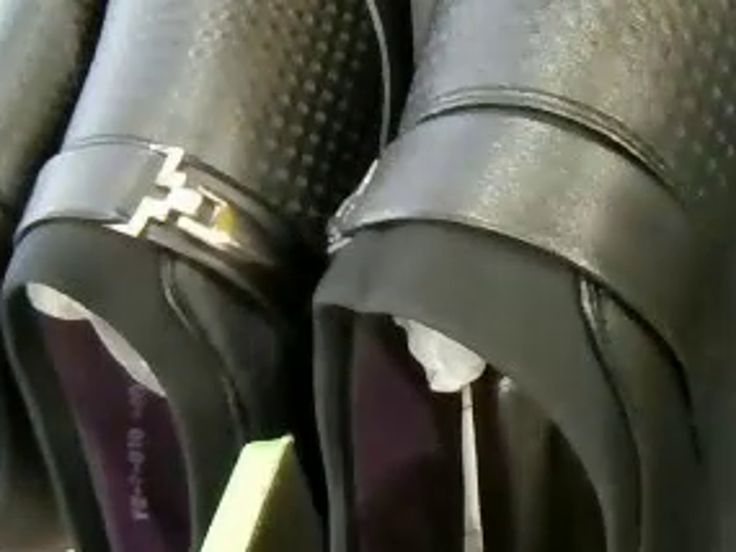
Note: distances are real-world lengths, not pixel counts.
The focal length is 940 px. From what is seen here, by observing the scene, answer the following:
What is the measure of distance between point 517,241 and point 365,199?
1.34 inches

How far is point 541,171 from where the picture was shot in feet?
0.49

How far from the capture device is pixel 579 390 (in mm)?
142

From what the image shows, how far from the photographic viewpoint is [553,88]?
0.16 metres

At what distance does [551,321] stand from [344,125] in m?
0.12

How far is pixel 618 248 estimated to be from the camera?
0.15m

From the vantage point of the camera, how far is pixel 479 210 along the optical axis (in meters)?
0.15

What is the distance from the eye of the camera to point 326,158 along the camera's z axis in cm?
23.9

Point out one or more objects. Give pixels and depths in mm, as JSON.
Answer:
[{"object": "perforated shoe", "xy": [592, 52], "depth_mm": 159}, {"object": "buckled shoe", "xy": [233, 107], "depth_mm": 230}]

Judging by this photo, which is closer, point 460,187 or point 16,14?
point 460,187

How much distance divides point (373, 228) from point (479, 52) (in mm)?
39

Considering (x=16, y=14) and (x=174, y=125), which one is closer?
(x=174, y=125)

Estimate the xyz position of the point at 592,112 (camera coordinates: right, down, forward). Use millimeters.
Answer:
(38, -28, 154)

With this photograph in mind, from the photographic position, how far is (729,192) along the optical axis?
171mm

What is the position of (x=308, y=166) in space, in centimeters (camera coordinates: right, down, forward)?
(-1.5, -2.7, 23.6)

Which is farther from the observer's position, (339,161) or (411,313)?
(339,161)

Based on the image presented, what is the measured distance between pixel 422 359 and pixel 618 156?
7.4cm

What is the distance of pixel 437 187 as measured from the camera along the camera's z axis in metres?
0.15
